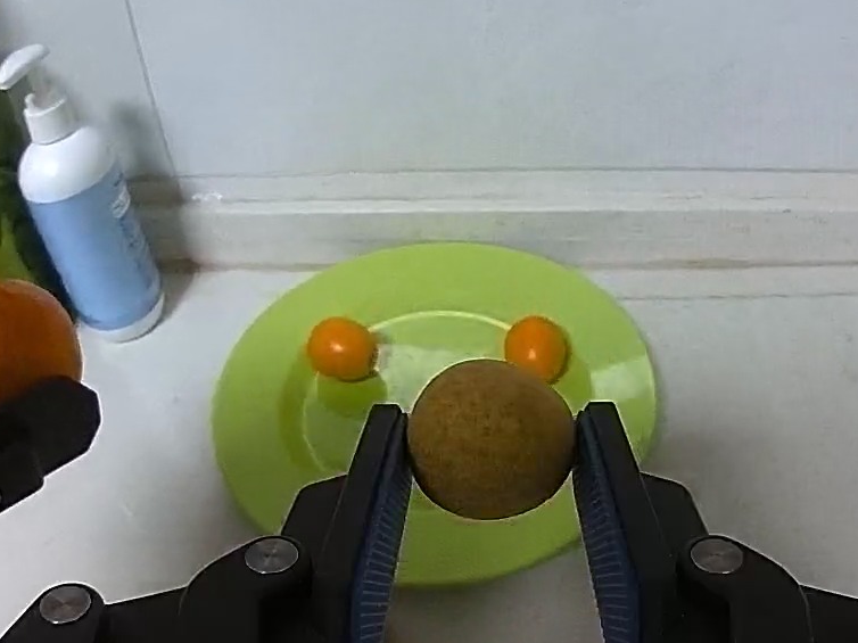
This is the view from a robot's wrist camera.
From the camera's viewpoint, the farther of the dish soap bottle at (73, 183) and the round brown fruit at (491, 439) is the dish soap bottle.
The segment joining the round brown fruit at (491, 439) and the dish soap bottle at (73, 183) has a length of 32.0 cm.
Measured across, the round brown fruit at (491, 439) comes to 2.6 cm.
